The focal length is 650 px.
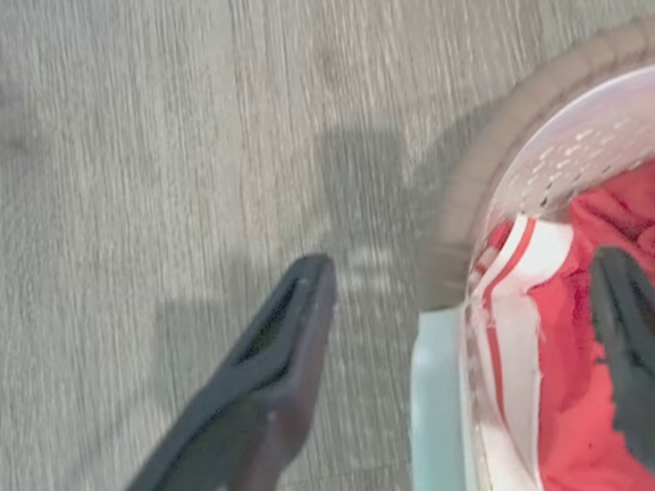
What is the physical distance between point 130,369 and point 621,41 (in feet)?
0.794

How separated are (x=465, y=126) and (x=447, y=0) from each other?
6.1 cm

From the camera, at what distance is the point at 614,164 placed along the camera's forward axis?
21.7 cm

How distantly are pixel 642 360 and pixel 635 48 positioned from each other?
0.100m

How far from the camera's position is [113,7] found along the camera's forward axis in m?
0.312

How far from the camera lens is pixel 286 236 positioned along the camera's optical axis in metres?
0.298

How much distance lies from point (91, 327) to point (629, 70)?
9.69 inches

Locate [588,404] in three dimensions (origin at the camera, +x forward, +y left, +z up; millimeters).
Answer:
(215, -88, -55)

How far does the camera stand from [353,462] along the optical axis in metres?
0.291

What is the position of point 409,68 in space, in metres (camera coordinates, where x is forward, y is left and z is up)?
(0.293, -0.037, 0.081)

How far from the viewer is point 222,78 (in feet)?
0.998

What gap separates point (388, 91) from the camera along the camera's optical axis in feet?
0.965

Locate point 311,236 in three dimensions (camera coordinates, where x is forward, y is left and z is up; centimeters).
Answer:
(29.6, 0.6, 0.4)

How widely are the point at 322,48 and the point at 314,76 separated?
0.044ft

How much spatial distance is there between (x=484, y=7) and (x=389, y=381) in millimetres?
176

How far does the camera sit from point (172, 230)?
1.000ft

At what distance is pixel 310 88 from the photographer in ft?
0.980

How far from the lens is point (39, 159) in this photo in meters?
0.314
